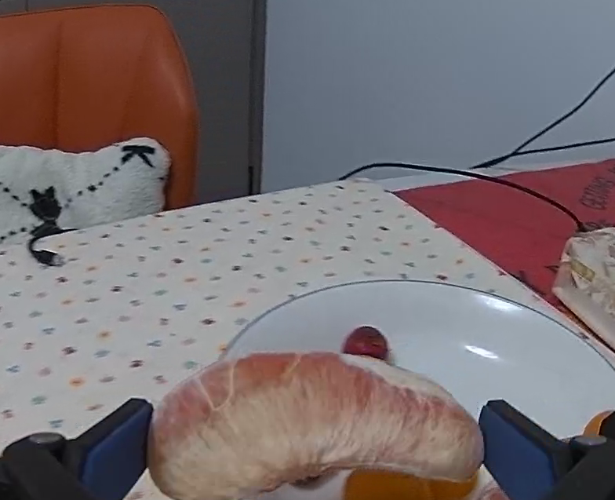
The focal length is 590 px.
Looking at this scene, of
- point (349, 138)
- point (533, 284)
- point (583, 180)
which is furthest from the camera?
point (349, 138)

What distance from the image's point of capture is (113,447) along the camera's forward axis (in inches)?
4.65

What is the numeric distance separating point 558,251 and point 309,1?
1251mm

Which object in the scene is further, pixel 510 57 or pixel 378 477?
pixel 510 57

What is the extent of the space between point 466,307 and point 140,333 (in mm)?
200

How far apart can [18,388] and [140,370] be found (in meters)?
0.074

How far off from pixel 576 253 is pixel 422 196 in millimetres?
209

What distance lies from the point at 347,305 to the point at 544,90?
2.567ft

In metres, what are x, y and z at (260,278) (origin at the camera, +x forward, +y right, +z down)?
(0.417, -0.033, 0.020)

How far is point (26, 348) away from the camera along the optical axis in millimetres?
333

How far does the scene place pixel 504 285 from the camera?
41.4cm

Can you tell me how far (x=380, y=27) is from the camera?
1.285 m

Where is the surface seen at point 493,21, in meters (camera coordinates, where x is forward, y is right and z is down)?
(0.997, 0.346, -0.430)

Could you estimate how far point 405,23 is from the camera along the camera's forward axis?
120.8 cm

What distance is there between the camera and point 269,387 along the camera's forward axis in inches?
5.44

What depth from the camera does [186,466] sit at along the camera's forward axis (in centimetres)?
12.9

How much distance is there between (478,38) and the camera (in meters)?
1.042

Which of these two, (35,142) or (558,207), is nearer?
(558,207)

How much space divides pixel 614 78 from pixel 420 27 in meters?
0.480

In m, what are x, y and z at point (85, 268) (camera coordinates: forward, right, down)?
(0.422, -0.168, 0.013)

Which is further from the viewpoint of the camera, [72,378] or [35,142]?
[35,142]

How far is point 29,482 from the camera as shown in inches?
3.09

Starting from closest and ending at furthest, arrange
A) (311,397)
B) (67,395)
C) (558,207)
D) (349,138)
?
1. (311,397)
2. (67,395)
3. (558,207)
4. (349,138)
